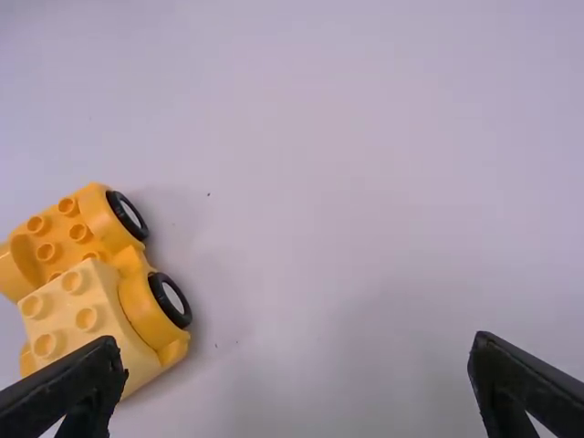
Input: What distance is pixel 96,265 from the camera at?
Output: Along the camera's viewing axis, pixel 96,265 is 5.4 inches out.
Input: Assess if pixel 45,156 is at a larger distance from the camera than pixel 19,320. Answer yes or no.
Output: Yes
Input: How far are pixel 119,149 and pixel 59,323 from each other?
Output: Measured in 3D, the distance from pixel 119,149 to pixel 59,323 is 4.3 inches.
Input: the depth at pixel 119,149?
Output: Pixel 119,149 lies at roughly 8.0 inches from the camera.
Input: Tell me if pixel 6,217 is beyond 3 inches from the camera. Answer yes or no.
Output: Yes
